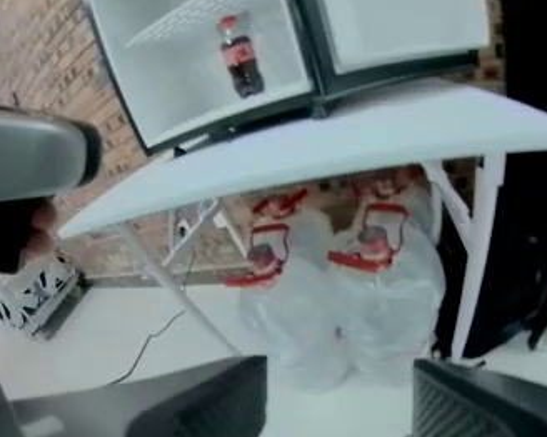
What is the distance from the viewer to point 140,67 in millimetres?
518

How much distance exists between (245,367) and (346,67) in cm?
37.9

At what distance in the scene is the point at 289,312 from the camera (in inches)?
21.30

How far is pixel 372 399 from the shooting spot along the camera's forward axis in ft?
1.998

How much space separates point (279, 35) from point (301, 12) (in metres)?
0.274

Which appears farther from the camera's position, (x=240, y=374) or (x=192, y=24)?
(x=192, y=24)

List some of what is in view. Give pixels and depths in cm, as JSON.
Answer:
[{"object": "bottle", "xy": [239, 54], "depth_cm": 44.4}]

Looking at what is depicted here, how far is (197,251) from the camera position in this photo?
134.4 centimetres

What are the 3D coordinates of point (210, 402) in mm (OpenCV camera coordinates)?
(-21, 52, 64)

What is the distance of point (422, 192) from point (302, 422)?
81.6 cm

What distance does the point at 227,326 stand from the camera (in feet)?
3.848

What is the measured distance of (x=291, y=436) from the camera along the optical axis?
62.5 cm

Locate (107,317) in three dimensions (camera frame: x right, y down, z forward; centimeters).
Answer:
(-121.7, 66.8, 165.5)

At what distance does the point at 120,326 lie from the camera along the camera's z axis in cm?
151.1

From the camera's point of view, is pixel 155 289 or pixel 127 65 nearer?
pixel 127 65

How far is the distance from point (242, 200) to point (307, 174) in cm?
83.4

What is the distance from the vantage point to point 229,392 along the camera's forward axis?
0.071 meters

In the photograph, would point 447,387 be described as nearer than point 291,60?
Yes
